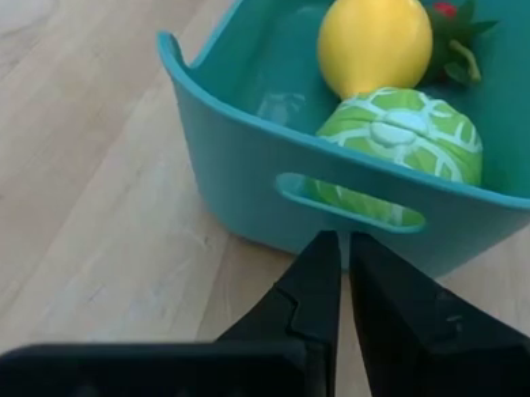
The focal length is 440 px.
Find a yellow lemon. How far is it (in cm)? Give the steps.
Position in the image: (375, 29)
Opposite edges: (318, 47), (430, 28)
Size in the image = √((430 - 318)² + (47 - 28)²) = 114 px
True size ≈ 4.0 cm
Distance from the camera = focal length × true size / size in the image = 440 × 4.0 / 114 = 15.4 cm
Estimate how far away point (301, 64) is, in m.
0.18
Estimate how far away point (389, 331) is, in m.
0.07
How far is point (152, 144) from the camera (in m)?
0.15
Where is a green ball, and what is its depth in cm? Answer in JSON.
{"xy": [400, 125], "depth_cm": 11.7}
